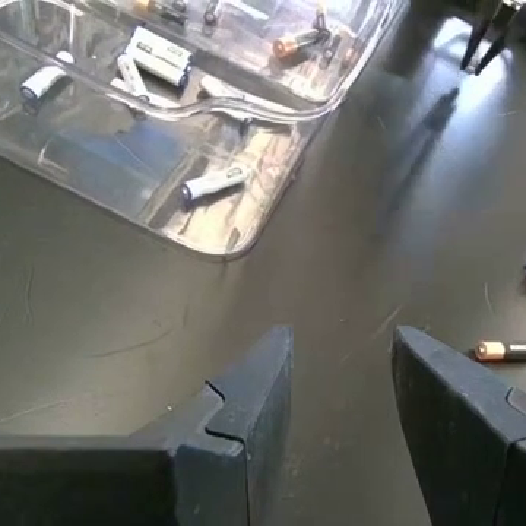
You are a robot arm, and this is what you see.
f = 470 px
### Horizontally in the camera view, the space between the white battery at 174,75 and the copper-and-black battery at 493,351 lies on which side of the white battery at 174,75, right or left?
Right

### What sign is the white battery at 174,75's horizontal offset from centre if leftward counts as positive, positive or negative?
Positive

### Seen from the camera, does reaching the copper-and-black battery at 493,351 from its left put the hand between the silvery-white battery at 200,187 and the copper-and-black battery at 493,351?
Yes

